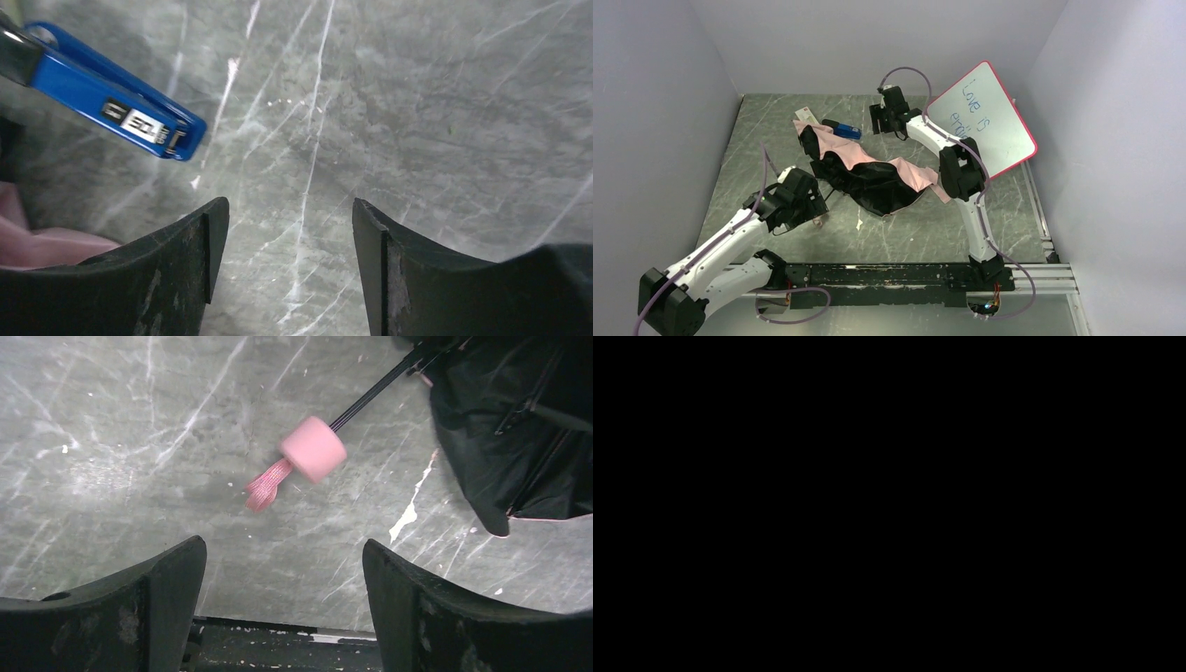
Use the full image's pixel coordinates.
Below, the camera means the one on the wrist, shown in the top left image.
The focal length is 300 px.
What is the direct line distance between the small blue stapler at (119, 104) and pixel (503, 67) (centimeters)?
About 23.0 cm.
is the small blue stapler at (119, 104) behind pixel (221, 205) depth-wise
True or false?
True.
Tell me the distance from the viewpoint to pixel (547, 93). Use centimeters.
About 18.1 cm.
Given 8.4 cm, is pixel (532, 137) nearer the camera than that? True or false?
False.
